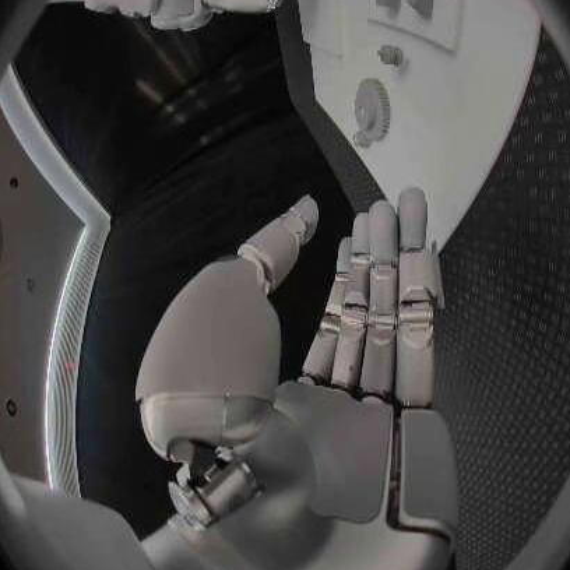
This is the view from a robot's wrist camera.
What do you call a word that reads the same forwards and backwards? A palindrome
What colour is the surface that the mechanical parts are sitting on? The surface is white.
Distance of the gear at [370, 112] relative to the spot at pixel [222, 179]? roughly 1174 mm
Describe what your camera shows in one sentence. A robotic hand with its fingers extended is in the foreground, with a pale surface holding a few grey mechanical parts beyond it and a glowing light strip on the left.
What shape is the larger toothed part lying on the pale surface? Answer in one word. Round
